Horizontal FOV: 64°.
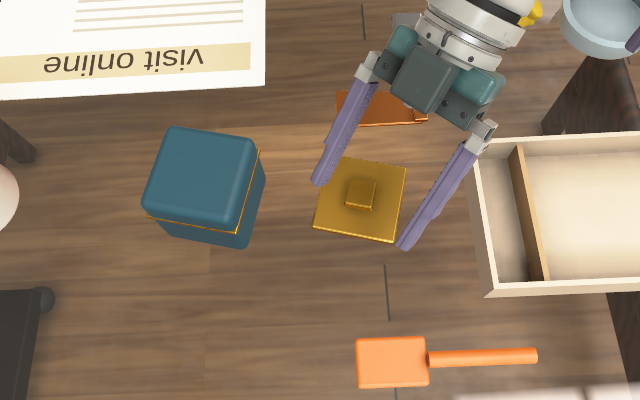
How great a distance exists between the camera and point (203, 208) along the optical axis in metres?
0.437

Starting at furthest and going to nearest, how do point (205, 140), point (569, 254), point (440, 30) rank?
1. point (569, 254)
2. point (205, 140)
3. point (440, 30)

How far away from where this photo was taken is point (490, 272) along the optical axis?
0.459 meters

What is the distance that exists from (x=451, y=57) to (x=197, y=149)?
237 mm

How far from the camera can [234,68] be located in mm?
596

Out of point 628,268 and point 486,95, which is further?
point 628,268

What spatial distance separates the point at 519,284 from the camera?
45.1 cm

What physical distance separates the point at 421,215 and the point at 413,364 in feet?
0.500

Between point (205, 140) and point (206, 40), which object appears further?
point (206, 40)

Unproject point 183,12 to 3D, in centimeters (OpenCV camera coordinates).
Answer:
(-16.9, -23.2, 63.1)

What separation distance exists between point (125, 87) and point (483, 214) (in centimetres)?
42.2

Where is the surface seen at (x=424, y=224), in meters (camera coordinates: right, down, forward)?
(0.081, 0.019, 0.395)

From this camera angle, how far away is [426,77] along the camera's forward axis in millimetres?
333

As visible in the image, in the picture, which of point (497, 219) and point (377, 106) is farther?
point (377, 106)

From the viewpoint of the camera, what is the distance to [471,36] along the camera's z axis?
0.325m

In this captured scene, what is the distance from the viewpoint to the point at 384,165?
536 mm

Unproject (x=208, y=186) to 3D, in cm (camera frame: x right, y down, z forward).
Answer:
(-9.7, -1.2, 44.4)

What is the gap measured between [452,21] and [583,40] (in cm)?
32.8

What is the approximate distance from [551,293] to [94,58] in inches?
22.34

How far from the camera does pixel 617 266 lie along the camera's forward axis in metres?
0.490

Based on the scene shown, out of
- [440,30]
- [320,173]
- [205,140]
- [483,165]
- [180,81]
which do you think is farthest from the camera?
[180,81]

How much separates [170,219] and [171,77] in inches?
8.48

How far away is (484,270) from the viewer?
1.564 ft
